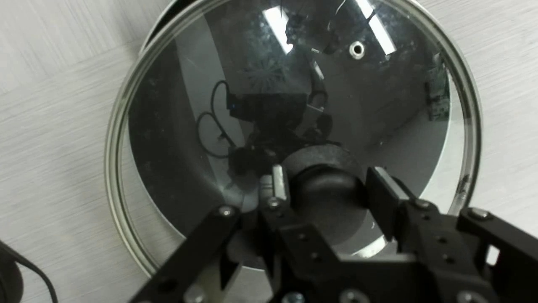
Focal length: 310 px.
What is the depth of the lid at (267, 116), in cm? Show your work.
Actual size ~ 24.4 cm
Endpoints: (107, 148), (471, 76)
Size in the image = sqrt((471 - 107)**2 + (148 - 76)**2) = 371 px
Distance from the camera = focal length * actual size / size in the image = 310 * 24.4 / 371 = 20.4 cm
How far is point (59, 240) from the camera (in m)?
0.34
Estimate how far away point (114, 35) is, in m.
0.29
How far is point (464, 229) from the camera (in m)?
0.12
